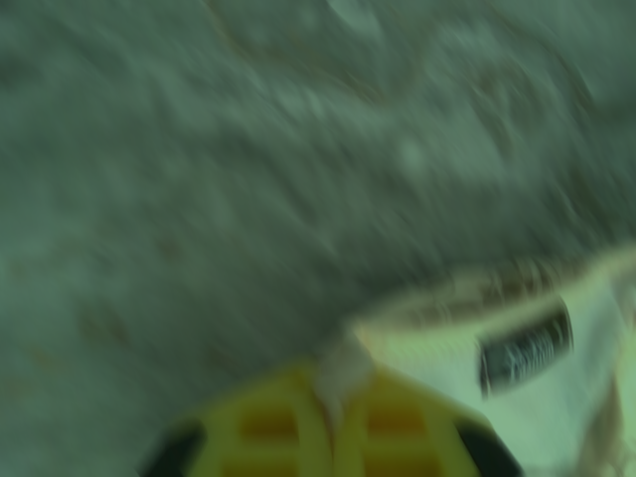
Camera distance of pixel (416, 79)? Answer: 17.7 cm
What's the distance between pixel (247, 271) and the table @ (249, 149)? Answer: 4.6 cm
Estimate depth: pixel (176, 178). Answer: 13.9 cm
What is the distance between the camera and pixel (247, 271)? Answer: 15.0 cm
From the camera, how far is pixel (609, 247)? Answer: 23.4 cm
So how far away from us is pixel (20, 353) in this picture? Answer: 12.3 cm
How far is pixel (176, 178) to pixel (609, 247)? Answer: 24.7 cm
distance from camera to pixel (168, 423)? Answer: 14.0 cm
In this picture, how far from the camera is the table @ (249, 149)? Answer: 14.9 cm
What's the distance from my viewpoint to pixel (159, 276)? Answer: 13.8 cm
